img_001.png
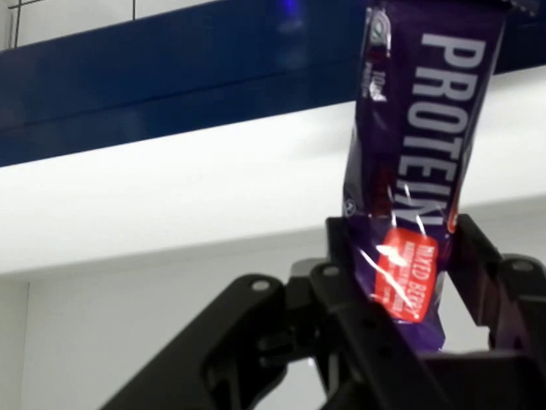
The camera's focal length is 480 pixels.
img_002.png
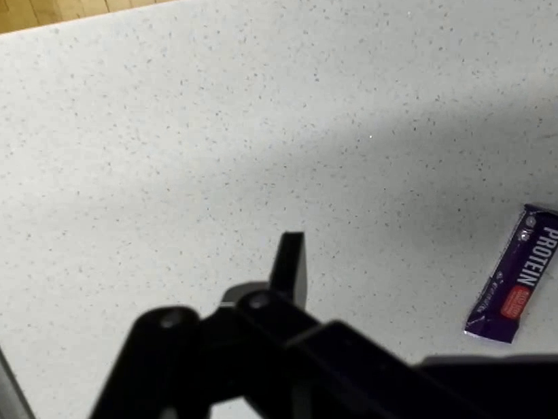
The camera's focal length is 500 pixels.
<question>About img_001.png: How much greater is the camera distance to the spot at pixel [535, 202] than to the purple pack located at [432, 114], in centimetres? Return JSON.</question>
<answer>{"estimate_cm": 28.5}</answer>
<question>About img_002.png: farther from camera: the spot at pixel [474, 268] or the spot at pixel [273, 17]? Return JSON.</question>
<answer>{"estimate": "spot at pixel [474, 268]"}</answer>
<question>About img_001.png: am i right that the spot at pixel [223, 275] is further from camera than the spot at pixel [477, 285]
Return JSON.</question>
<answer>{"estimate": true}</answer>
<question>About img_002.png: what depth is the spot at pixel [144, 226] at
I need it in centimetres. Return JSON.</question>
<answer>{"estimate_cm": 46.3}</answer>
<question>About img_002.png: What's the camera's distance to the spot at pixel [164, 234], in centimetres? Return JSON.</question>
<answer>{"estimate_cm": 46.4}</answer>
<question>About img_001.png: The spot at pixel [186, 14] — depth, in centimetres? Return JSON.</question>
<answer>{"estimate_cm": 25.2}</answer>
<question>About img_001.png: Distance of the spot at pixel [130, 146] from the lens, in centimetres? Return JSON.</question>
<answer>{"estimate_cm": 24.9}</answer>
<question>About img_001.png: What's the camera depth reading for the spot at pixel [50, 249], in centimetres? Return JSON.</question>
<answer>{"estimate_cm": 45.2}</answer>
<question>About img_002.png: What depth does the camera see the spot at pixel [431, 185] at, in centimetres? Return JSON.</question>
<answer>{"estimate_cm": 41.7}</answer>
